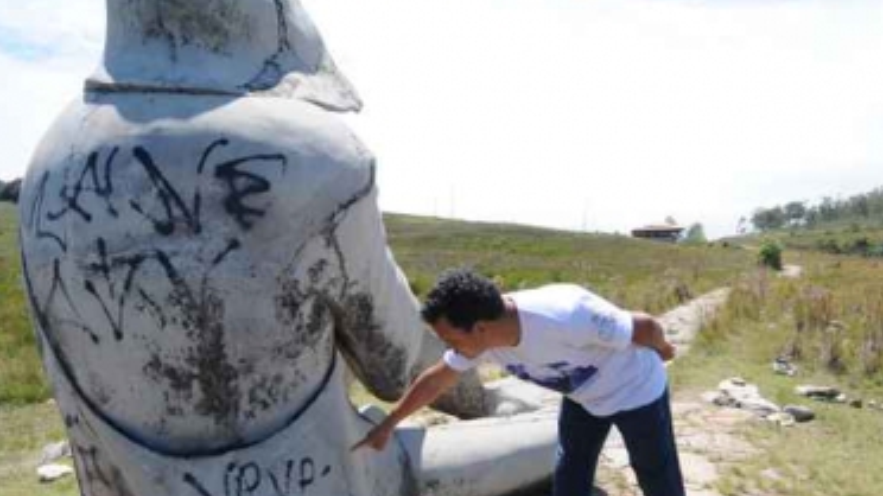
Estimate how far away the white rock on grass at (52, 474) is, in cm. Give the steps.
Edges: (36, 474), (73, 468)
True size ≈ 26.2 cm
Apparent size = √((73 − 36)² + (474 − 468)²) = 37 px
Focal length ≈ 840 px
Depth = focal length × true size ÷ apparent size = 840 × 26.2 ÷ 37 = 594.8 cm
